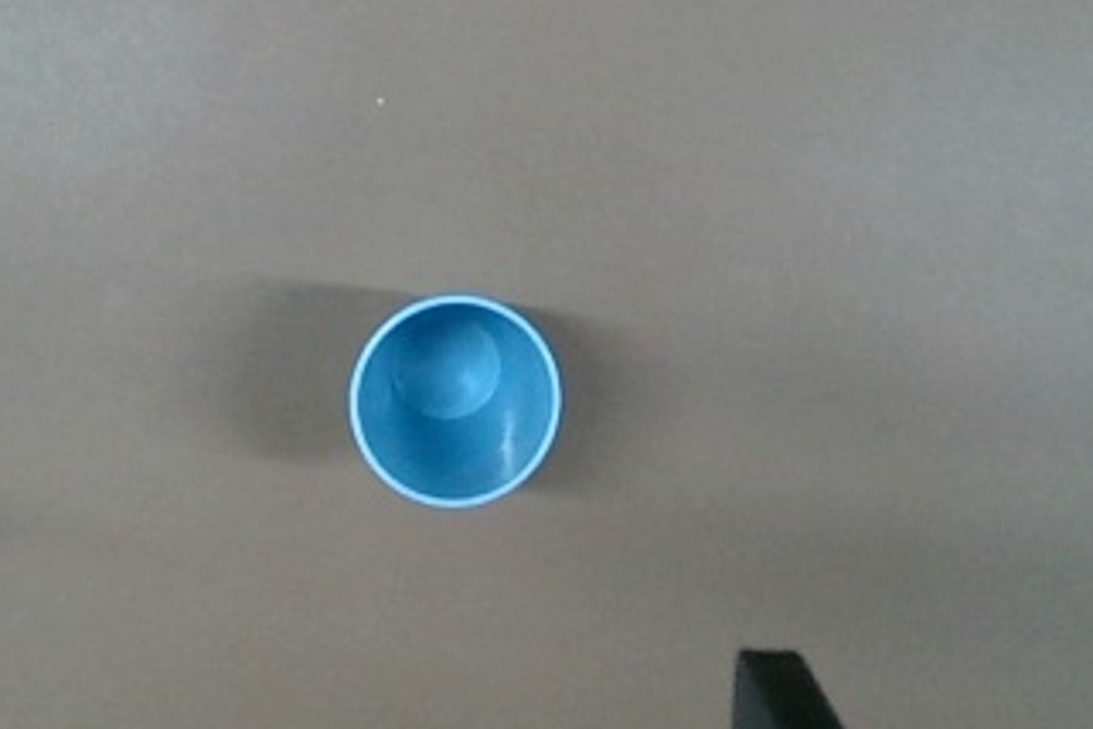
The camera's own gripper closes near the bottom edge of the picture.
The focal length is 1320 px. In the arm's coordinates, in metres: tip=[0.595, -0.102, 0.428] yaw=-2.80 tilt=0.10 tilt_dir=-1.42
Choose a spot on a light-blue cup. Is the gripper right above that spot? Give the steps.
Light-blue cup: at (454, 386)
Where the gripper would land: (391, 375)
Gap right in the image ≈ 0.028 m
Gap up in the image ≈ -0.006 m
Image right, in the arm's axes = (cos(yaw), sin(yaw)) = (cos(-2.80), sin(-2.80)) = (-0.942, -0.335)
Image up, in the arm's axes = (-sin(yaw), cos(yaw)) = (0.335, -0.942)
Move = gap right × image right + gap up × image up = 0.028 × (-0.942, -0.335) + (-0.006) × (0.335, -0.942) = (-0.028, -0.004) m
Goal = tip + move = (0.595, -0.102) + (-0.028, -0.004) = (0.567, -0.106) m
Length of the move = √((-0.028)² + (-0.004)²) = 0.028 m
Lined up (within 0.02 m)? 0.028 ≥ 0.02, so no
